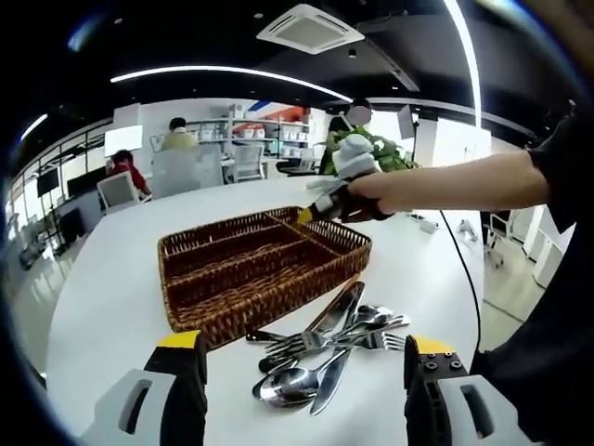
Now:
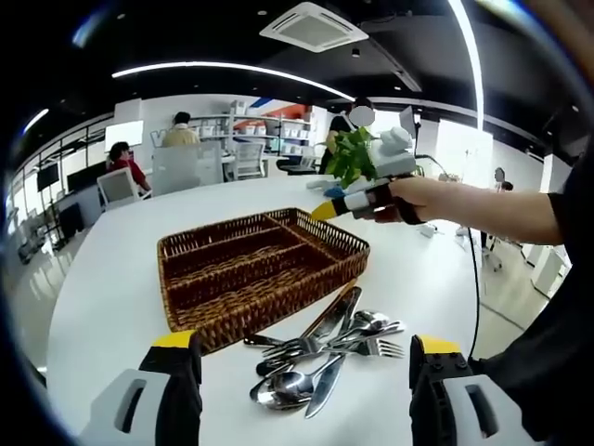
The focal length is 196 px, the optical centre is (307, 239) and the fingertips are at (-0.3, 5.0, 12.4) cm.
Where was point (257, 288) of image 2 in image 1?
[259, 284]
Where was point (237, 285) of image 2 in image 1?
[238, 282]
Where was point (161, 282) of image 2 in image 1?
[162, 280]
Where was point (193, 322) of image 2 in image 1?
[194, 319]
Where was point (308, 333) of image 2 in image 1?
[312, 328]
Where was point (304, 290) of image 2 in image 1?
[307, 285]
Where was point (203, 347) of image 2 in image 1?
[207, 345]
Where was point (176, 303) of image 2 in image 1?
[177, 301]
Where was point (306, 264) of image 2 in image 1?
[308, 260]
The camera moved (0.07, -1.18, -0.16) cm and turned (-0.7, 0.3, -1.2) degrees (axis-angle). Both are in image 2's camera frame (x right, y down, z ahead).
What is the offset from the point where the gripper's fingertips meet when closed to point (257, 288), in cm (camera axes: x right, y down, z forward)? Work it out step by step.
Match in image 1: (259, 284)
Lens distortion: small
With the camera's turn undone = (259, 284) rotated by (0.7, -0.3, 1.2) degrees = (257, 281)
Disparity in y = 281 - 288 = -7 px, too small to triangulate
Depth ≈ 29.7 cm
Right of the camera ≈ -7.9 cm
Down from the camera ≈ 7.7 cm
From the fingertips = (right, down, depth) - fingertips = (-7.9, 7.7, 29.7) - (-0.3, 5.0, 12.4) = (-7.6, 2.7, 17.3) cm
Is that point where the fingertips would close? no
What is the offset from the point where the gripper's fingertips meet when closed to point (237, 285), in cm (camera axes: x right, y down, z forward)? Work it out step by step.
Match in image 1: (238, 282)
Lens distortion: small
With the camera's turn undone = (238, 282) rotated by (0.7, -0.3, 1.2) degrees = (236, 278)
Disparity in y = 278 - 285 = -7 px, too small to triangulate
Depth ≈ 28.5 cm
Right of the camera ≈ -10.9 cm
Down from the camera ≈ 7.1 cm
From the fingertips = (right, down, depth) - fingertips = (-10.9, 7.1, 28.5) - (-0.3, 5.0, 12.4) = (-10.6, 2.1, 16.1) cm
Is that point where the fingertips would close? no
